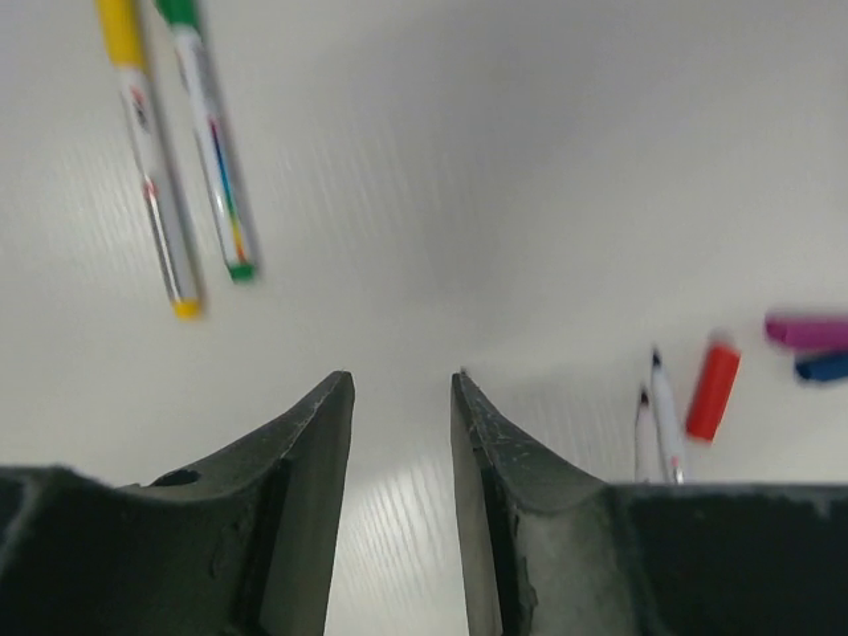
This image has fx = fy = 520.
Input: If the gripper must move toward the red cap @ (720, 367), should it shift right or left in the camera image?
Output: Right
Input: From the middle of the image, which direction, right or left, should a sideways sweep go so that it meets the red cap @ (720, 367) on its way to the border?
Output: Right
